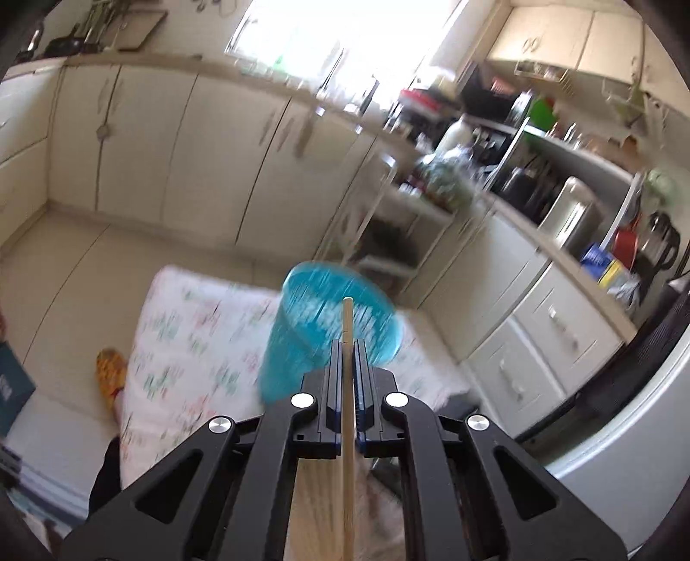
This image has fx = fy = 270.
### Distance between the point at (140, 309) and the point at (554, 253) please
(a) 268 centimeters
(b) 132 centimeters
(b)

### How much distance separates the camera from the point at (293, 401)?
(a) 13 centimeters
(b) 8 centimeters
(b)

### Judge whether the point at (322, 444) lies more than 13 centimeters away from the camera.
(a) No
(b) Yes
(a)

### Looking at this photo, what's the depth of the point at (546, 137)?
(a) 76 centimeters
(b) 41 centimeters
(a)

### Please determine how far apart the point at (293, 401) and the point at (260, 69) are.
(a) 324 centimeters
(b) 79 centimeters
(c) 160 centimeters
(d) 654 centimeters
(c)

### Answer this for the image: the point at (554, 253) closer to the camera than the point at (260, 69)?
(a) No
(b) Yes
(b)

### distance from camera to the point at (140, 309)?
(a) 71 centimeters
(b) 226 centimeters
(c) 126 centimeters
(a)

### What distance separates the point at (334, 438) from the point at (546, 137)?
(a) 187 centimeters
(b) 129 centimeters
(b)

